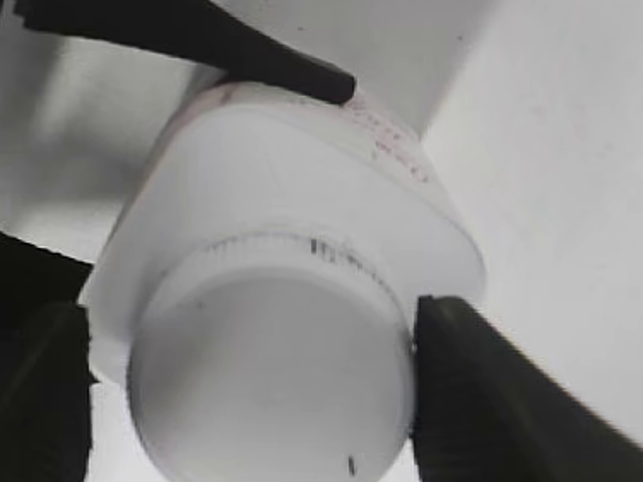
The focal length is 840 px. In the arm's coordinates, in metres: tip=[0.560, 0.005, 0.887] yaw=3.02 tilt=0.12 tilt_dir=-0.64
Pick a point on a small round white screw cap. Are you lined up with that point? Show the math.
Small round white screw cap: pixel (272, 400)
Spot straight below the gripper: (252, 363)
Offset right in the image ~ 0.004 m
Offset up in the image ~ 0.000 m
Image right, in the arm's axes = (cos(yaw), sin(yaw)) = (cos(3.02), sin(3.02)) = (-0.993, 0.121)
Image up, in the arm's axes = (-sin(yaw), cos(yaw)) = (-0.121, -0.993)
Move = offset right * image right + offset up * image up = 0.004 * (-0.993, 0.121) + 0.000 * (-0.121, -0.993) = (-0.004, 0.000) m
New position = tip + move = (0.560, 0.005) + (-0.004, 0.000) = (0.556, 0.005) m
Length of the move = sqrt((-0.004)**2 + 0.000**2) = 0.004 m
Lined up (within 0.02 m)? 0.004 < 0.02, so yes
